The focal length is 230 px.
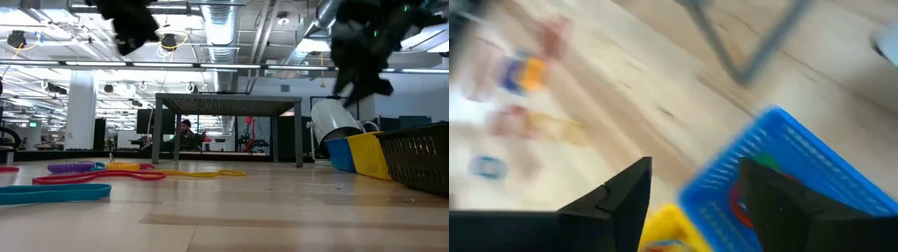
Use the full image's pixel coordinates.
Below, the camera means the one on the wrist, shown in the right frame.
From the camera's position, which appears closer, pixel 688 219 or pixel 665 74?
pixel 688 219

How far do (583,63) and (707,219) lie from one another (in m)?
0.280

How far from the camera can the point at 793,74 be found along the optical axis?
0.220 m

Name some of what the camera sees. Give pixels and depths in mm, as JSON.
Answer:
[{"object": "blue basket", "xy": [800, 158], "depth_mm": 206}]

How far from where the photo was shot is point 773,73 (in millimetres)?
228

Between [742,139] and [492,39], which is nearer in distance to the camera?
[742,139]

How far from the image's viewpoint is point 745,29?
246 millimetres

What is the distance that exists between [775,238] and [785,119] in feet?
0.365

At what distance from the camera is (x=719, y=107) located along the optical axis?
24.6 cm

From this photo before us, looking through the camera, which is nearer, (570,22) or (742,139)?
(742,139)

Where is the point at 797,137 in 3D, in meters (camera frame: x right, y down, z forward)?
(0.096, 0.008, 0.176)

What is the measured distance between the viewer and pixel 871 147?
0.619 feet

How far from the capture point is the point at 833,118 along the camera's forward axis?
0.663ft

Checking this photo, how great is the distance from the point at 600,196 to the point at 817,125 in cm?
20.8

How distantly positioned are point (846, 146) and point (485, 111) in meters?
0.559

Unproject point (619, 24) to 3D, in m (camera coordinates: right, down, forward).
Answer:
(-0.077, -0.146, 0.322)

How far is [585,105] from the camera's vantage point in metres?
0.326

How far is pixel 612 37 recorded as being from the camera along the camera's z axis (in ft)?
1.061
